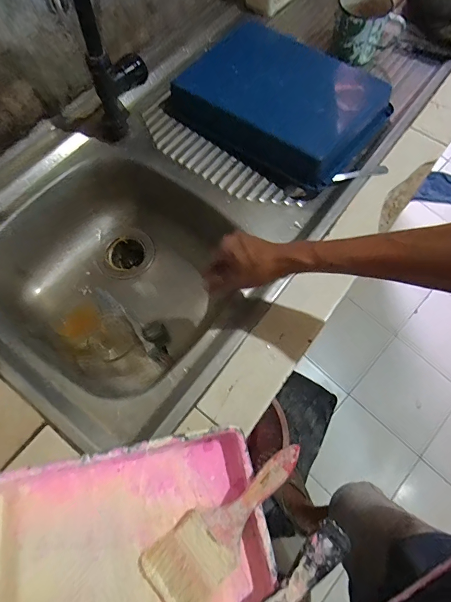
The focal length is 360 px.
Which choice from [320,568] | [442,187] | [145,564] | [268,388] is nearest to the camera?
[320,568]

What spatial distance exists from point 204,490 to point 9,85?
2.053 ft

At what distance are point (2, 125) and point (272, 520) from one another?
1.238m

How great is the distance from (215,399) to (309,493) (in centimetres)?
95.1

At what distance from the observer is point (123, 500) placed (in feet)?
1.186

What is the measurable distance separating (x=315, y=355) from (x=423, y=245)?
1072 millimetres

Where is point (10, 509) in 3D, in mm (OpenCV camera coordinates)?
(-219, 213, 369)

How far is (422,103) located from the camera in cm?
66.4

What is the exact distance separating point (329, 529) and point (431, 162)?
578 mm

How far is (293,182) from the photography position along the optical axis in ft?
1.929

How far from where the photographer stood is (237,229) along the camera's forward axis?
58.9 centimetres

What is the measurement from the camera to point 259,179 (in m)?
0.611

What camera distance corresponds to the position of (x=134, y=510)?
14.08 inches

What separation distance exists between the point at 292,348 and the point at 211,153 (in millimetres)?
375

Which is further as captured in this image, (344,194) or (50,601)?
(344,194)

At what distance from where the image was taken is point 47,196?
0.664 m

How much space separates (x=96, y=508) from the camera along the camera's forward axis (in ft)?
1.190

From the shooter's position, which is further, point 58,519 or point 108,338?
point 108,338

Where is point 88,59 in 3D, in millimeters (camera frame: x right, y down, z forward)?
(-199, -352, 528)

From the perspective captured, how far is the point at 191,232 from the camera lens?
26.43 inches

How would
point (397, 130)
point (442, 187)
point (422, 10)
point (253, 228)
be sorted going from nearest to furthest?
point (253, 228) < point (397, 130) < point (422, 10) < point (442, 187)

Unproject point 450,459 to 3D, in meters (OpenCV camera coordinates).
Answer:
(0.771, 0.542, 1.242)

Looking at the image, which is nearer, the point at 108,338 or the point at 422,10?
the point at 108,338
